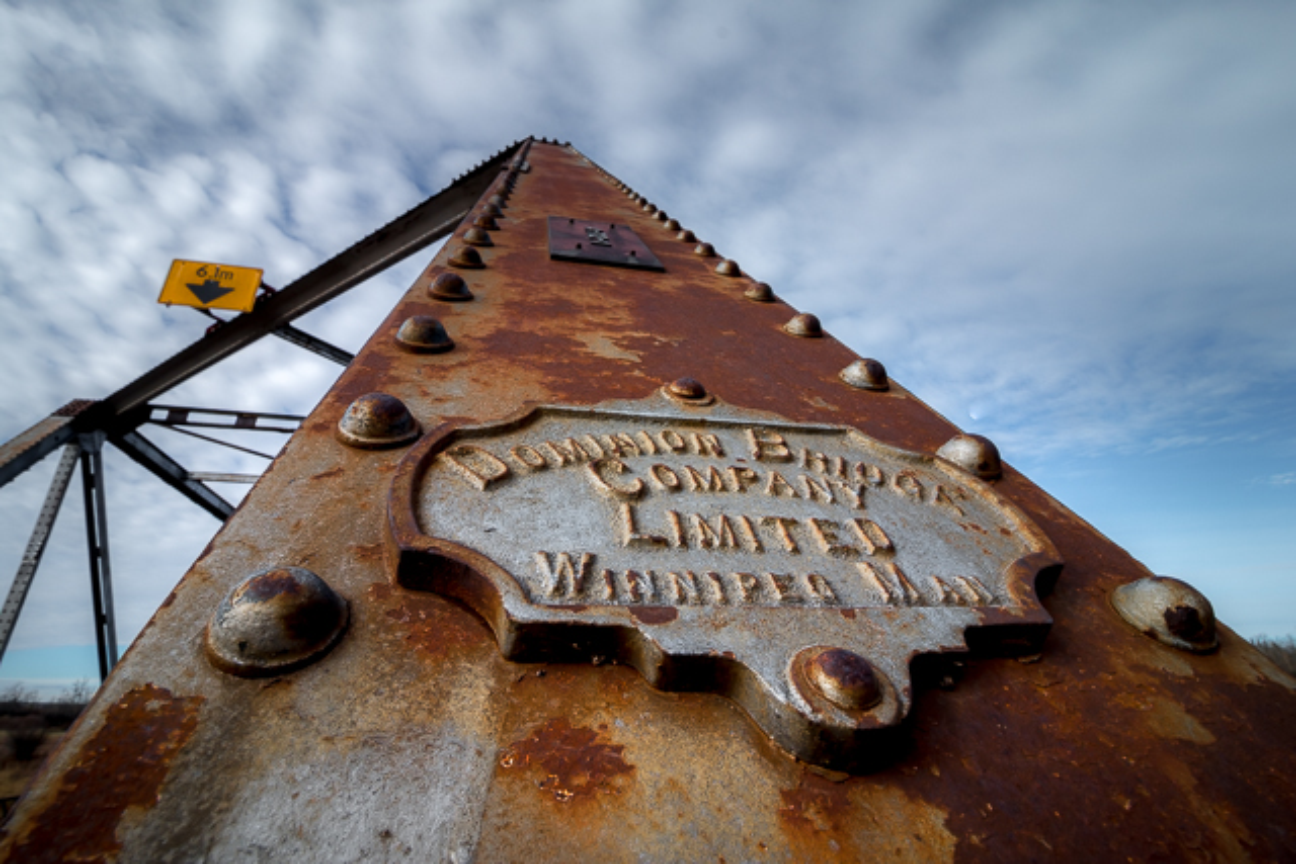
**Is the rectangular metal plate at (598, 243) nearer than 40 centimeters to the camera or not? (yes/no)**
No

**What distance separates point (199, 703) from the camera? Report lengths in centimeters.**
Maybe 30.3 centimeters.

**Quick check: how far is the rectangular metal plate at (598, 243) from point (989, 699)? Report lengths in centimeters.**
Somewhere around 81.3 centimeters.

